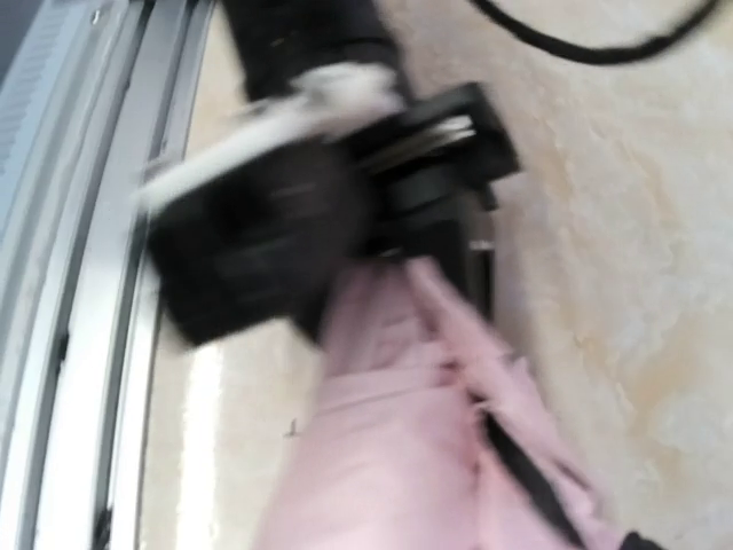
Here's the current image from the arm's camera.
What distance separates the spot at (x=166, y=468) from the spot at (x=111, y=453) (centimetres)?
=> 2.3 centimetres
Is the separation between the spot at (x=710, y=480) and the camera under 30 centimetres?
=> Yes
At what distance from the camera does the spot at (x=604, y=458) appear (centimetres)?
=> 21.0 centimetres
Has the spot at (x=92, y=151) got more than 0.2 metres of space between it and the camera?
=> Yes
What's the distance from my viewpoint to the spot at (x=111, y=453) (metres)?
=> 0.210 metres
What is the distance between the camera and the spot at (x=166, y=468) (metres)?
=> 0.209 metres
